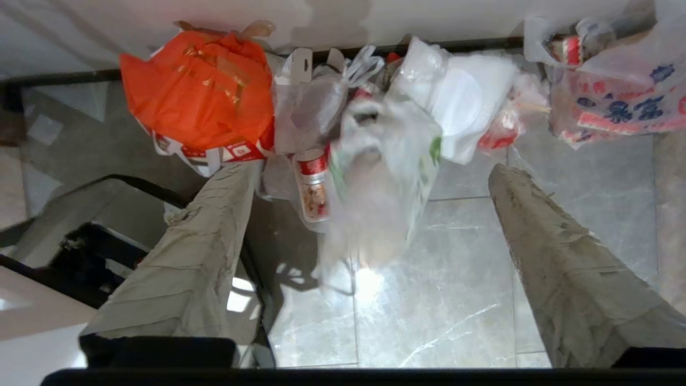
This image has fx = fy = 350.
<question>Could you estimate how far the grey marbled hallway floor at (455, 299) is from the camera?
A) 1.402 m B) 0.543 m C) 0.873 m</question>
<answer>C</answer>
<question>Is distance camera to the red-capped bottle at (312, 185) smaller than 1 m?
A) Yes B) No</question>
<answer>A</answer>
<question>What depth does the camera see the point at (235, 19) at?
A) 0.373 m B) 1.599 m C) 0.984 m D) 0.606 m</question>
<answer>D</answer>
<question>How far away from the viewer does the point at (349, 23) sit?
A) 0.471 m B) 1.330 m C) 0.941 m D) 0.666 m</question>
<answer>D</answer>
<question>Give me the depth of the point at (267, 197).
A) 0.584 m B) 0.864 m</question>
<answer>B</answer>
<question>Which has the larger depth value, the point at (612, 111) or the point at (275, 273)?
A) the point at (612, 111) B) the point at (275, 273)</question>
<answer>B</answer>
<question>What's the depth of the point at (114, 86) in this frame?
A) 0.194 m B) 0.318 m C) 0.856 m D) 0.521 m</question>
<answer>C</answer>
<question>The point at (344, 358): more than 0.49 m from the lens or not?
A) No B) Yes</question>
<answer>B</answer>
